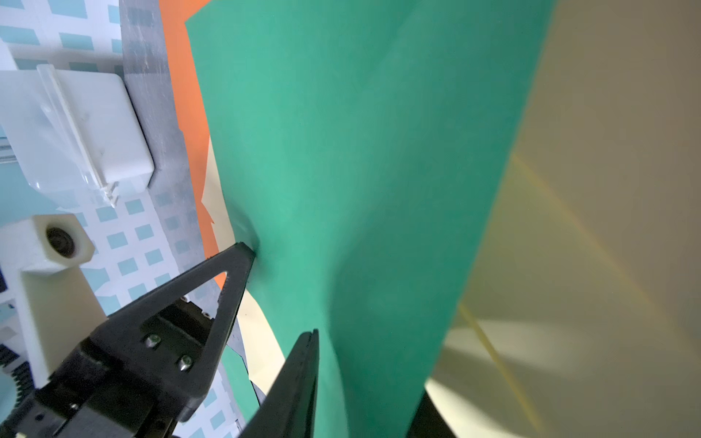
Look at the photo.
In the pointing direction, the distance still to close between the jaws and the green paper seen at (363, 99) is 1.4 cm.
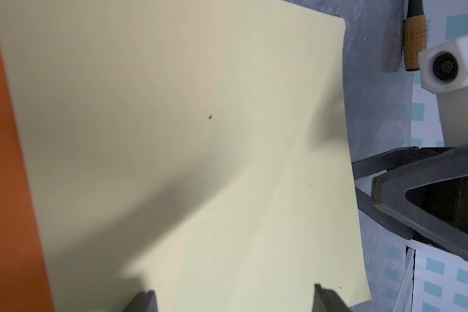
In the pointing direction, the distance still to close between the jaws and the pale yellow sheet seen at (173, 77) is 3.4 cm.
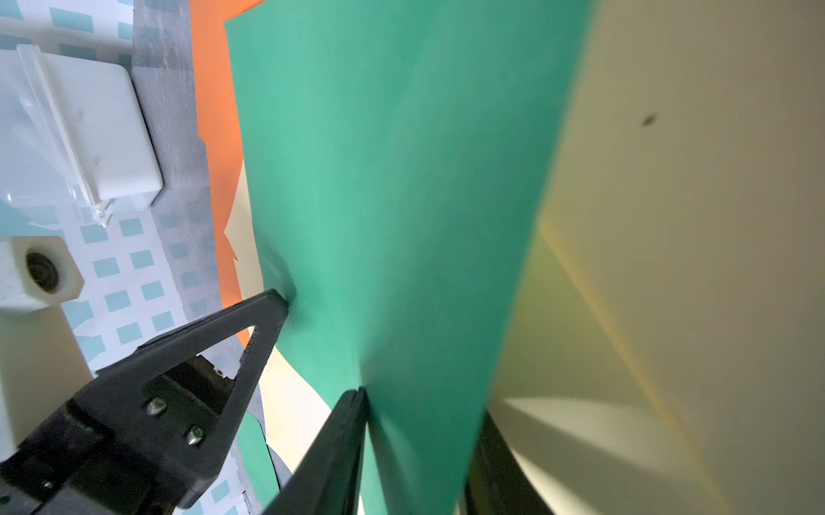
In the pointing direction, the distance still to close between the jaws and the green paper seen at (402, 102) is 1.6 cm.
